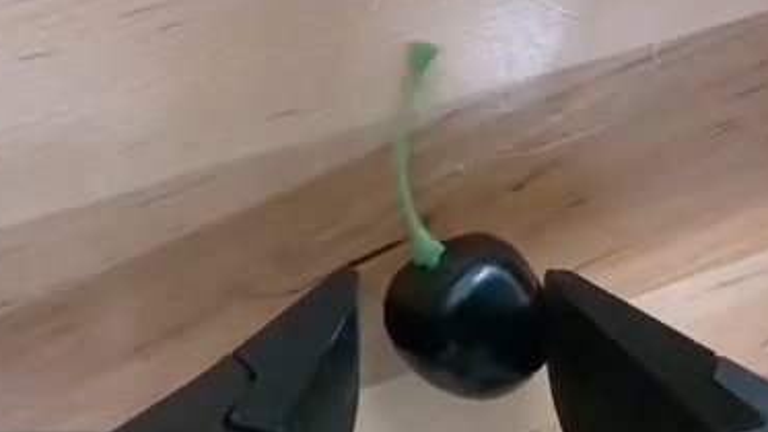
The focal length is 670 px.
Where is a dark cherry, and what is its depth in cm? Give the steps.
Position in the image: (464, 315)
Edge pixels: (403, 357), (539, 283)
Size in the image = √((539 - 403)² + (357 - 283)²) = 155 px
Physical size ≈ 2.5 cm
Depth = focal length · physical size / size in the image = 670 · 2.5 / 155 = 10.8 cm
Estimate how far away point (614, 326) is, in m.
0.083
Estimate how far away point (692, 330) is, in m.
0.128
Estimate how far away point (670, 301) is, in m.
0.126
